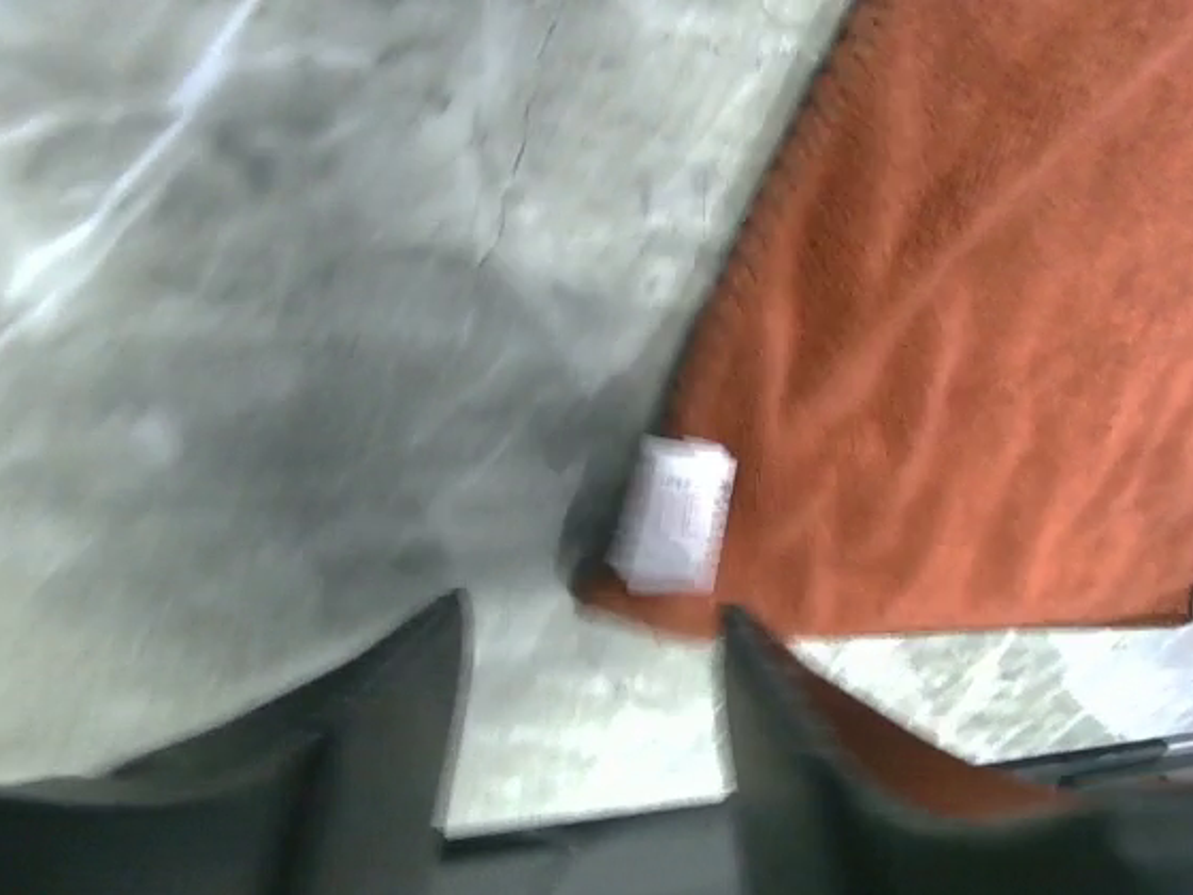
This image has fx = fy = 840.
How far does the camera sit from the towel, in millimeters? Answer in JSON. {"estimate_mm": 182}
How wide is the white tag from the gripper's point of view, in millimeters? Answer in JSON. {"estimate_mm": 19}
In this picture, how far from the camera is the marble at (324, 288), in millimeters? Answer in JSON. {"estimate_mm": 112}
